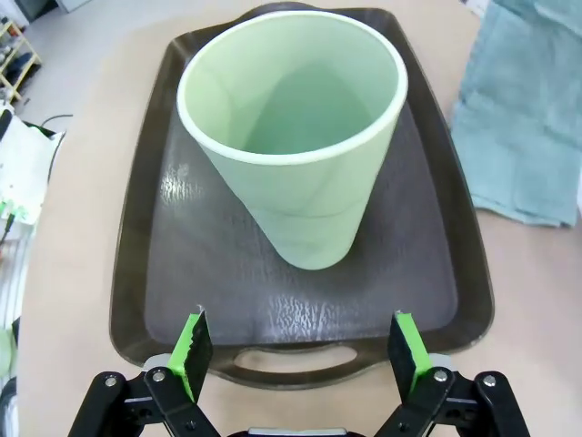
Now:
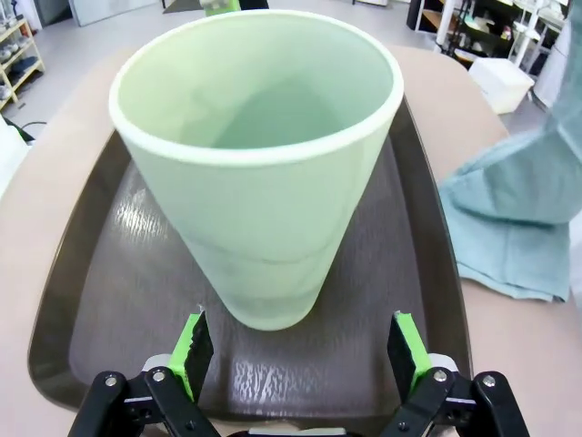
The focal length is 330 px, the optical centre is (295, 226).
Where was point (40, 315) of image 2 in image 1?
[114, 292]
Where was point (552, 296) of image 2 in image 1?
[560, 222]
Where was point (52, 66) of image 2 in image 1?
[49, 57]
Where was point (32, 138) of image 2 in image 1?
[53, 133]
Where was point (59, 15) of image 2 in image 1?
[44, 7]
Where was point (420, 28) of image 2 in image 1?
out of view
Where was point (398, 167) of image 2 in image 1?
[412, 113]
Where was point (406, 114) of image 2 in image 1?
[414, 63]
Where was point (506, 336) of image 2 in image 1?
[521, 258]
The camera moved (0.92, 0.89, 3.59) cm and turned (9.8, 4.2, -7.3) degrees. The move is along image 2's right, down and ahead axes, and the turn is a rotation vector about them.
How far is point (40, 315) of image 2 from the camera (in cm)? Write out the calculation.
Same point in image 1: (114, 292)
Lens distortion: too large to triangulate
Depth ≈ 17.5 cm
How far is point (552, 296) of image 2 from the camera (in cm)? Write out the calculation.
Same point in image 1: (560, 222)
Lens distortion: too large to triangulate
Depth ≈ 21.4 cm
